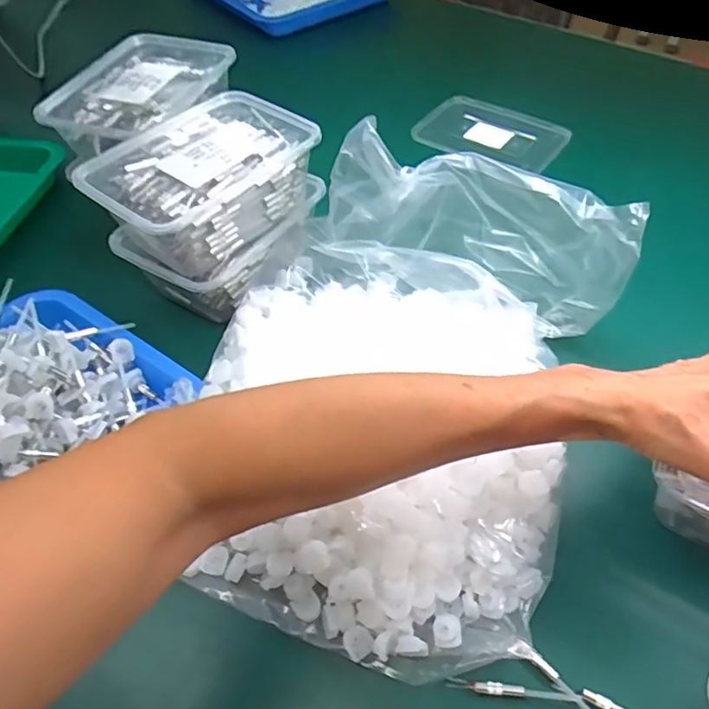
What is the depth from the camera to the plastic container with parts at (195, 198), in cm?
48.0
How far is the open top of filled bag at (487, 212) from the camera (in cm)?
46.6
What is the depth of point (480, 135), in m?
0.68
